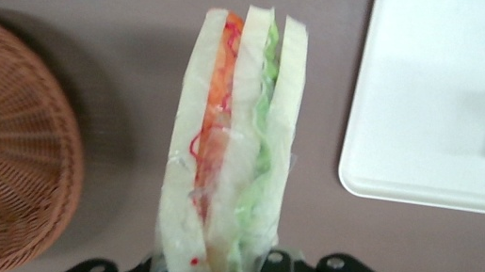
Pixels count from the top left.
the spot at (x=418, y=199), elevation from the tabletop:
0 millimetres
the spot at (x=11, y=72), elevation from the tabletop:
17 millimetres
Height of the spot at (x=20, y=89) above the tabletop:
16 millimetres
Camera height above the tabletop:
396 millimetres
